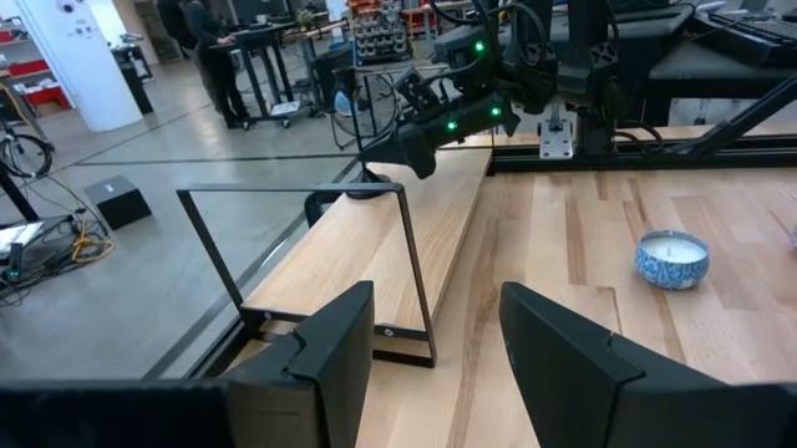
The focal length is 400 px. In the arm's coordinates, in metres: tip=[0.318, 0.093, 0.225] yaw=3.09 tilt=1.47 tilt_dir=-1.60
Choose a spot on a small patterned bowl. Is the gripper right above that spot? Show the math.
Small patterned bowl: at (670, 260)
Spot straight below the gripper: below the picture
Gap right in the picture ≈ 0.225 m
Gap up in the picture ≈ 0.247 m
Picture right, in the arm's axes = (cos(yaw), sin(yaw)) = (cos(3.09), sin(3.09)) = (-0.999, 0.052)
Picture up, in the arm's axes = (-sin(yaw), cos(yaw)) = (-0.052, -0.999)
Move = gap right × picture right + gap up × picture up = 0.225 × (-0.999, 0.052) + 0.247 × (-0.052, -0.999) = (-0.238, -0.235) m
Target = tip + move = (0.318, 0.093) + (-0.238, -0.235) = (0.080, -0.142) m
Length of the move = √((-0.238)² + (-0.235)²) = 0.334 m
Lined up (within 0.02 m)? 0.334 ≥ 0.02, so no
